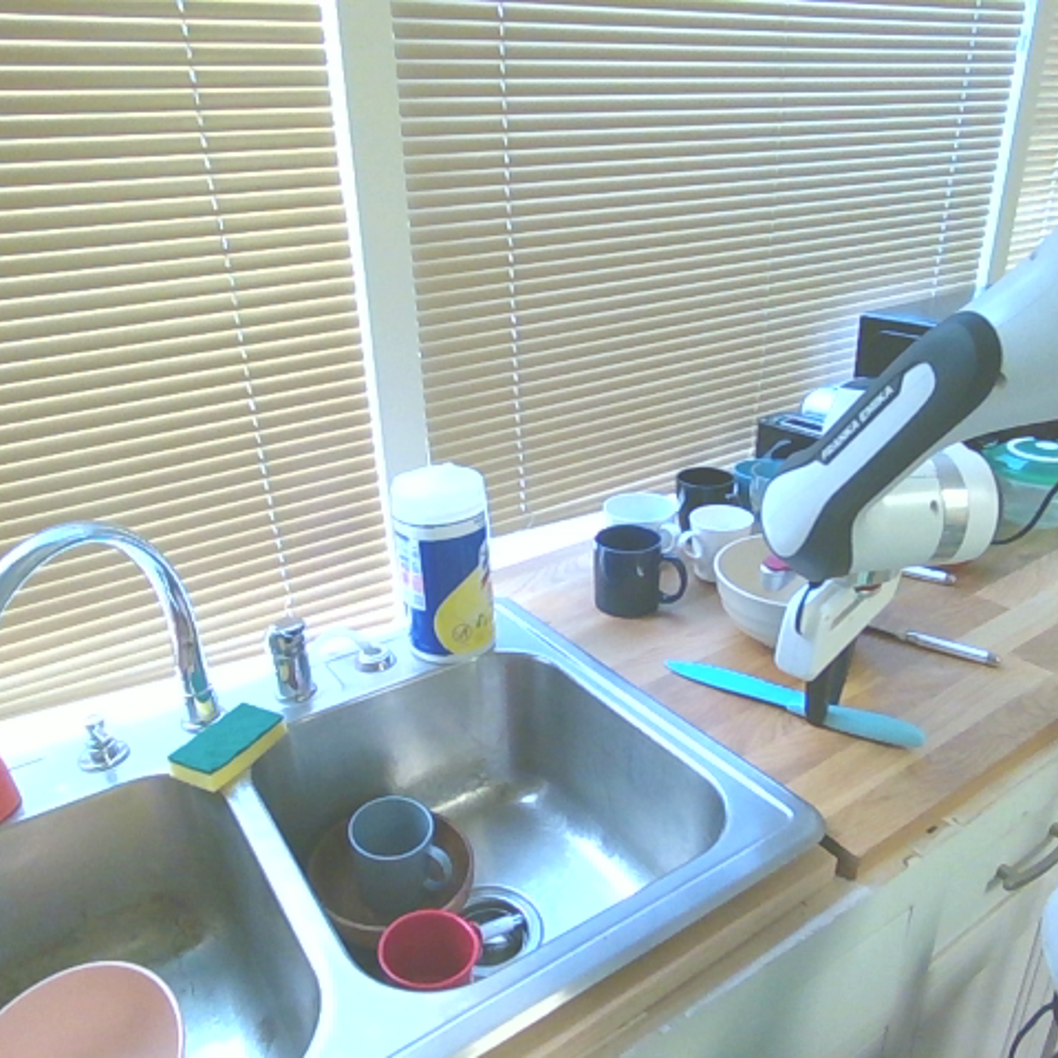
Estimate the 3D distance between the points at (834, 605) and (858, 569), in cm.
10.9
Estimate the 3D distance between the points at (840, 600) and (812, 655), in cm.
5.7
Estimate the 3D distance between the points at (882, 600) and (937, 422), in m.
0.385
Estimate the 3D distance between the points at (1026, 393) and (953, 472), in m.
0.165
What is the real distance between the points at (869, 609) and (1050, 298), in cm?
42.4
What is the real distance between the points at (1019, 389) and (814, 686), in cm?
43.0
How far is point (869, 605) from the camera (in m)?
0.845
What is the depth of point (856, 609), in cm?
81.8
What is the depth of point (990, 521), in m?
0.657
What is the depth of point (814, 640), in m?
0.760
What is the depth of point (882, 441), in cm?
57.5
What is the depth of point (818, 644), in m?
0.765
